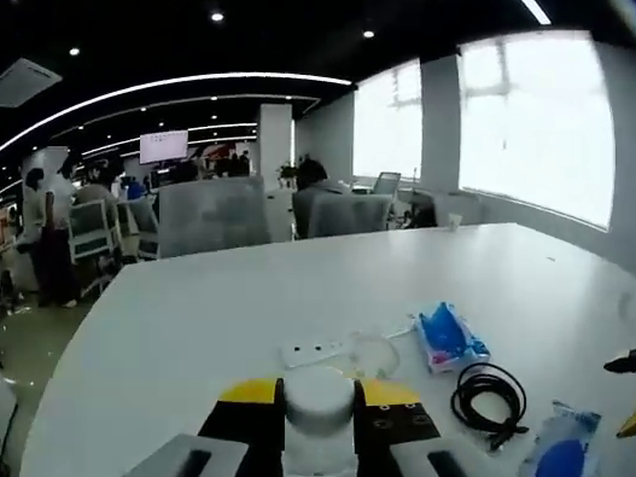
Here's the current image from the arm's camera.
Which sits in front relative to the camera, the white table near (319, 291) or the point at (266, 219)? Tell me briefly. Looks like the white table near (319, 291).
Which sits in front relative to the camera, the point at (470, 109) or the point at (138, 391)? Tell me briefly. Looks like the point at (138, 391).
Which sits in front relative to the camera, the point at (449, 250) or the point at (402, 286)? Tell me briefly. Looks like the point at (402, 286).
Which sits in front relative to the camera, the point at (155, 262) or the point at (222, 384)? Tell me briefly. Looks like the point at (222, 384).
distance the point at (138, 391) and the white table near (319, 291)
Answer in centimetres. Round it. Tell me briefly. ~43 cm
